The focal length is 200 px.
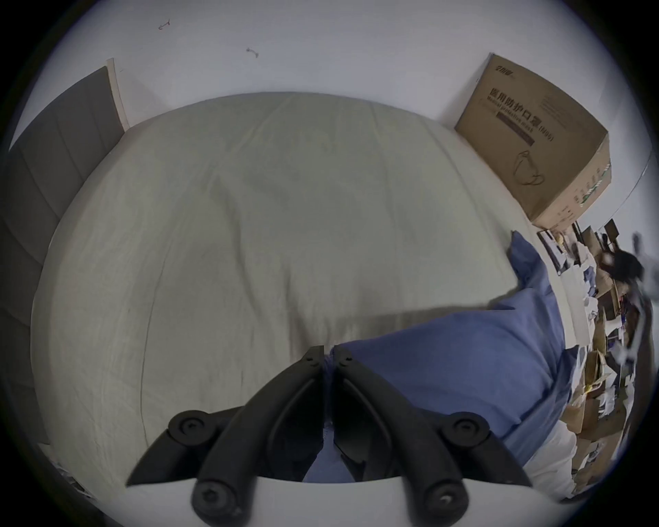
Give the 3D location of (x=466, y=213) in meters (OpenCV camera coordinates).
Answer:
(0.258, -0.096, 0.304)

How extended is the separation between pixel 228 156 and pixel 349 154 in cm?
21.4

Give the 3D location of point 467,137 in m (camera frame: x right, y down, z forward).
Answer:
(0.634, -0.583, 0.622)

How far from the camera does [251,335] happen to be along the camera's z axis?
0.159m

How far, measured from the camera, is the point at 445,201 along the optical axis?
30.4cm

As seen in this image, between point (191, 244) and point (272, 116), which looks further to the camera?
point (272, 116)

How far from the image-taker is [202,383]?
0.129 metres

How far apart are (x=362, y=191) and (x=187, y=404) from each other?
0.332 m

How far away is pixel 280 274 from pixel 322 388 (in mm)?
129

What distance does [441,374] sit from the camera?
0.492 ft

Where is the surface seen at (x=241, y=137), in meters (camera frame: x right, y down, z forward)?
(-0.175, -0.250, 0.306)

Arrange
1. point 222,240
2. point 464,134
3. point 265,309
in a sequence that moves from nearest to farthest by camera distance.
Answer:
point 265,309, point 222,240, point 464,134

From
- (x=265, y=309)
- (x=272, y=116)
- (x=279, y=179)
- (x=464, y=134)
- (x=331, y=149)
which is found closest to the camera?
(x=265, y=309)

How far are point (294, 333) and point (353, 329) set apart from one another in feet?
0.180

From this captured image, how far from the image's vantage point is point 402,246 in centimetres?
23.4

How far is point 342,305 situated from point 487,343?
0.189 meters

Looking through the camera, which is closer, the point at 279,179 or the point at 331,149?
the point at 279,179

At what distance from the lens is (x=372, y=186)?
0.917 feet

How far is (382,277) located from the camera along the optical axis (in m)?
0.208

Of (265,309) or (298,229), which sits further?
(298,229)

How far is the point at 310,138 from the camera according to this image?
328 mm

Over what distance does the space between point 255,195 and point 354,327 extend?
201mm

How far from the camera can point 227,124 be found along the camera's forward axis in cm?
33.4
